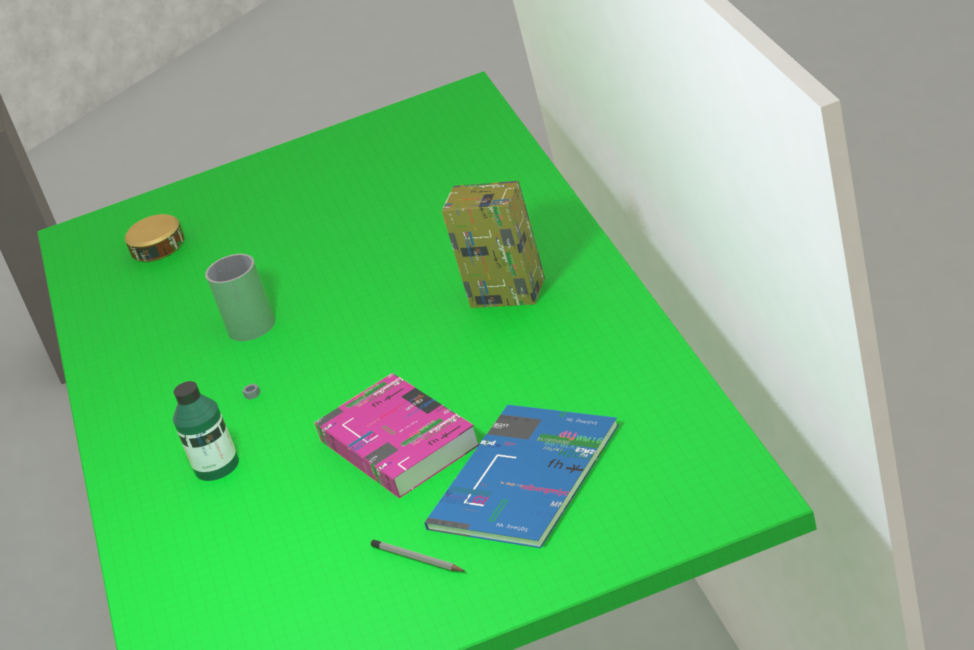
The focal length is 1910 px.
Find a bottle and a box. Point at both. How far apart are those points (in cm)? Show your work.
Bottle: pixel (203, 433), depth ≈ 232.1 cm
Box: pixel (494, 244), depth ≈ 246.6 cm
Offset in the image plane ≈ 42.6 cm
Depth offset = 246.6 − 232.1 = 14.5 cm
Total distance = √(offset in the image plane² + depth offset²) = √(42.6² + 14.5²) = 45.0 cm
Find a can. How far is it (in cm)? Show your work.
Location: (154, 238)
Edge pixels: (128, 248), (180, 227)
Span in the image = √((180 − 128)² + (248 − 227)²) = 56 px
Physical span ≈ 8.3 cm
Depth = focal length × physical span ÷ span in the image = 1910 × 8.3 ÷ 56 = 283.1 cm
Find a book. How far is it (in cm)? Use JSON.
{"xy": [396, 434], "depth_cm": 229.4}
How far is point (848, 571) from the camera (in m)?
2.323
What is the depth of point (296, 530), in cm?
224.0
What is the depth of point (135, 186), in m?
5.171
